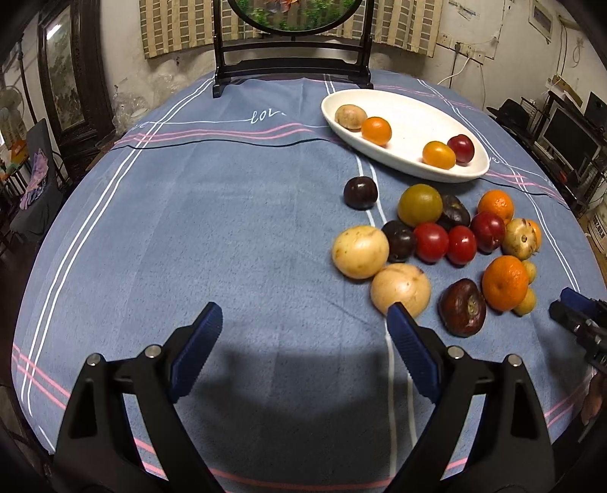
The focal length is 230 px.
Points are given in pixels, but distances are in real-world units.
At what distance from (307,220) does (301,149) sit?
10.8 cm

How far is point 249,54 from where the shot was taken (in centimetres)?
85.9

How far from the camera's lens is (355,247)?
0.143 m

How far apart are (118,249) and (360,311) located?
21.6 centimetres

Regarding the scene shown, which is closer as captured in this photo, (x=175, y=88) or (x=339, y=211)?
(x=339, y=211)

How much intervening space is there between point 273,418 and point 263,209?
0.161m

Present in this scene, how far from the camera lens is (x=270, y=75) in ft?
1.563

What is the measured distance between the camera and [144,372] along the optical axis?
0.055 m

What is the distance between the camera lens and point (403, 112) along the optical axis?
34.1cm

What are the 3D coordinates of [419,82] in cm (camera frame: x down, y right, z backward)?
(-48.3, 35.2, -52.4)

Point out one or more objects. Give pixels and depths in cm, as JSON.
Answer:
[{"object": "pale yellow fruit", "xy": [401, 290], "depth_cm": 13.0}]

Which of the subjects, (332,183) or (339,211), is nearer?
(339,211)

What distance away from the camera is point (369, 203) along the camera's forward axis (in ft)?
0.651

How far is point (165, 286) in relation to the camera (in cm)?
15.1

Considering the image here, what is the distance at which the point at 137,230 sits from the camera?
0.597 ft

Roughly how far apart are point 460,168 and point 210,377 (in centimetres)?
35.4

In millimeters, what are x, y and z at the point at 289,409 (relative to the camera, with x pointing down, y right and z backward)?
(96, -8, -108)

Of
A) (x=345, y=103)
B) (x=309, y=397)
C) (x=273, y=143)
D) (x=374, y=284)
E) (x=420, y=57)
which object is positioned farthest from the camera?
(x=420, y=57)
